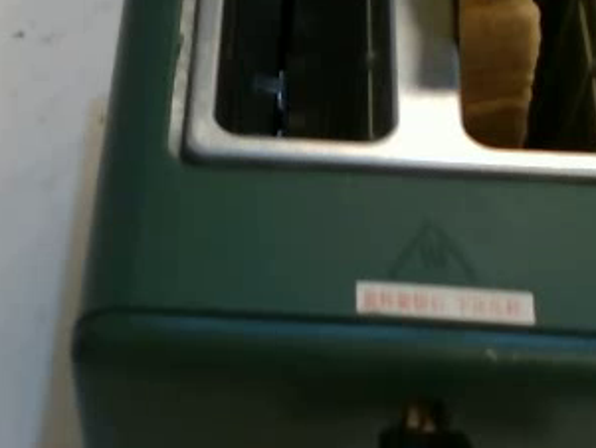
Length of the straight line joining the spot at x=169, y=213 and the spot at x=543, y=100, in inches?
approx. 5.0 inches
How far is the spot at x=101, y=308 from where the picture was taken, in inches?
approx. 8.1 inches
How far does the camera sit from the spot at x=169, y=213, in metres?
approx. 0.217 metres
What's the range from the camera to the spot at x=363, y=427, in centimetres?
approx. 21.8 centimetres
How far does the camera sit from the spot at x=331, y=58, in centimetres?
approx. 37.0 centimetres
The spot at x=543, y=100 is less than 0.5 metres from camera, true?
yes
